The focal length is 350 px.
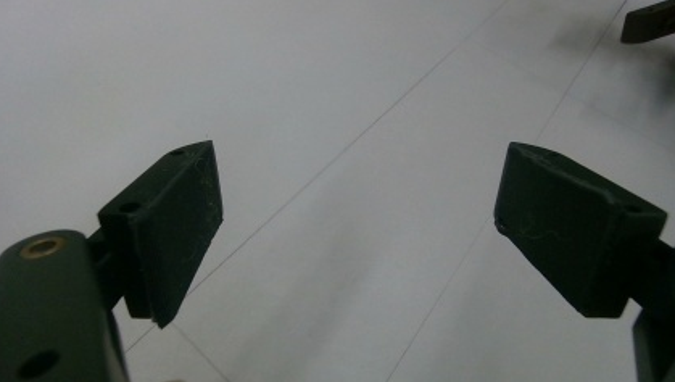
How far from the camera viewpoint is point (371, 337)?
0.157 metres

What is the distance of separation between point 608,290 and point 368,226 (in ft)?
0.406

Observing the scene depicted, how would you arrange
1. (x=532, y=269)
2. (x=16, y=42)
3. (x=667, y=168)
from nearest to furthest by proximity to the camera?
(x=532, y=269), (x=16, y=42), (x=667, y=168)

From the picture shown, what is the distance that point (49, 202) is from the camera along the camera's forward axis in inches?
6.66

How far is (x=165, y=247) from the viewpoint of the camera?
0.235 feet

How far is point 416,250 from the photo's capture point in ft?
0.606

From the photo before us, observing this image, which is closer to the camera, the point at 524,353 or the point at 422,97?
the point at 524,353

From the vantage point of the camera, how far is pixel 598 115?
0.271 metres

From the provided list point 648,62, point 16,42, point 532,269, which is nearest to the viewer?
point 532,269

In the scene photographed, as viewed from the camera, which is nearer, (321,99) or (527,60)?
(321,99)

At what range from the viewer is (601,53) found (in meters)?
0.320

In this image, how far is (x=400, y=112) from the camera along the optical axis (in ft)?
0.787

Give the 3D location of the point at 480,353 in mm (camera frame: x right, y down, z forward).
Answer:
(66, 75, 161)

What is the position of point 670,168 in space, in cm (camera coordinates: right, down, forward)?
(23.8, -1.6, 24.9)

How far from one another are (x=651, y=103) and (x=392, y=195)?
256mm

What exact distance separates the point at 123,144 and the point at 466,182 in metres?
0.202

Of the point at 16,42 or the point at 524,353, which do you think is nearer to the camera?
the point at 524,353

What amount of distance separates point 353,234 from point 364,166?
46 millimetres

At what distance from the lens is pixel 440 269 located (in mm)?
181

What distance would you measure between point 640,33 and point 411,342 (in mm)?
267

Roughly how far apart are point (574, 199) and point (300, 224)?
0.426 ft

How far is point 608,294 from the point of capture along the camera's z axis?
0.233ft

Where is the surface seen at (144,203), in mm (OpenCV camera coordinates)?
(-38, 3, 68)
